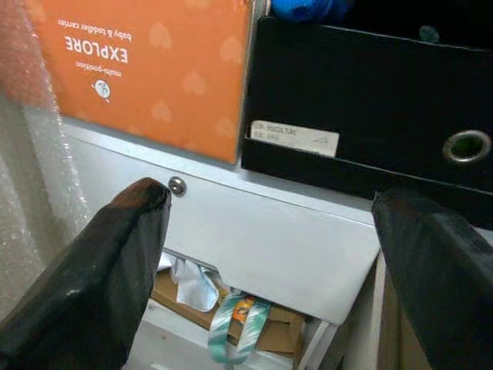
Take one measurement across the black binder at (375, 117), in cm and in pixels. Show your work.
True size ≈ 12.0 cm
Opposite edges: (363, 197), (388, 37)
Size in the image = √((388 - 363)² + (197 - 37)²) = 162 px
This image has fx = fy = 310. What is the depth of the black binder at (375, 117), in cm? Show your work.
Distance from the camera = focal length × true size / size in the image = 310 × 12.0 / 162 = 23.0 cm
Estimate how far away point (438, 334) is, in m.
0.068
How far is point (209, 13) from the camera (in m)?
0.228
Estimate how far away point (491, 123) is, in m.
0.193
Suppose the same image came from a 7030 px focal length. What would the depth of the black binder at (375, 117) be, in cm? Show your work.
Distance from the camera = focal length × true size / size in the image = 7030 × 12.0 / 162 = 520.7 cm
